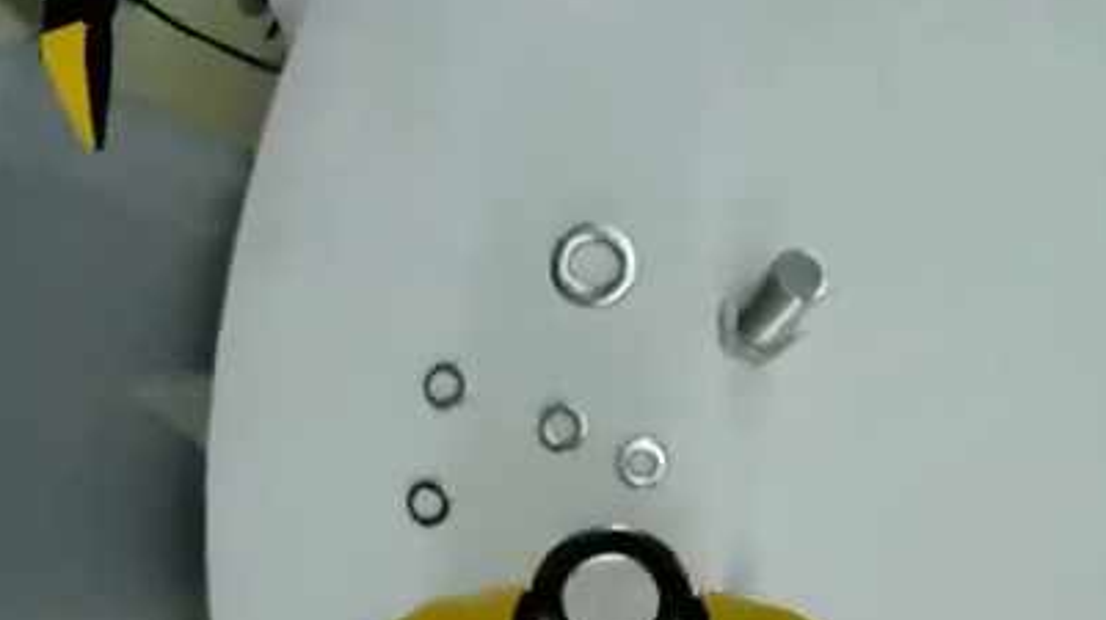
Measure the straight-line distance from the held washer @ 550,607 to the loose large washer @ 597,257.
Answer: 152 mm or so.
how wide would u say the loose large washer @ 597,257 is
Answer: roughly 35 mm
which one closer to camera, the loose large washer @ 597,257 or the held washer @ 550,607?
Answer: That would be the held washer.
